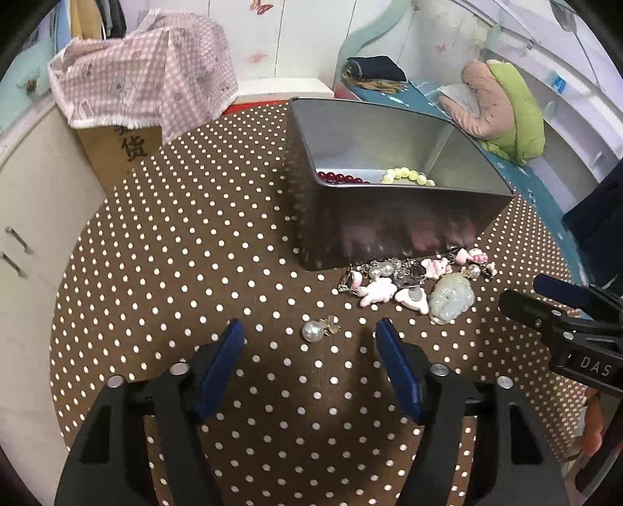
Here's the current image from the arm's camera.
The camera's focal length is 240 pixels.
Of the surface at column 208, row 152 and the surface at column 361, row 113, the surface at column 361, row 113 is higher.
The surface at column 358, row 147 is three centimetres above the table.
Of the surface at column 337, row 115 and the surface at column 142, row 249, the surface at column 337, row 115 is higher.
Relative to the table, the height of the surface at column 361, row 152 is two centimetres.
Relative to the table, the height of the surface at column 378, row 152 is two centimetres.
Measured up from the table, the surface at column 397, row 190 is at seven centimetres.
